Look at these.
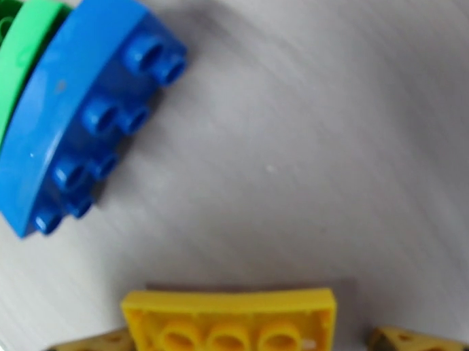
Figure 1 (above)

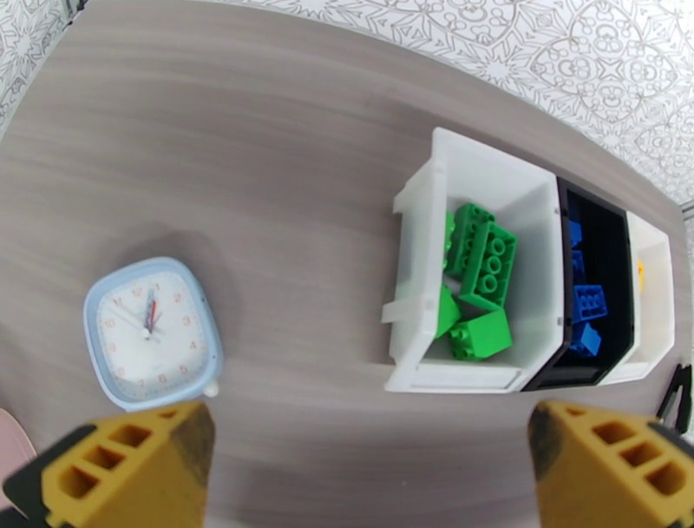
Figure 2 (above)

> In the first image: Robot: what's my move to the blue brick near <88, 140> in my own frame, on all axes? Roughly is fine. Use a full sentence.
The hand-frame displacement from the fingertips to the blue brick near <88, 140> is 4 cm to the left, 7 cm up and 0 cm back.
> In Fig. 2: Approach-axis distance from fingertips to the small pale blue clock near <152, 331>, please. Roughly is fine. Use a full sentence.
For the fingertips to be even with the small pale blue clock near <152, 331>, the arm must advance 9 cm.
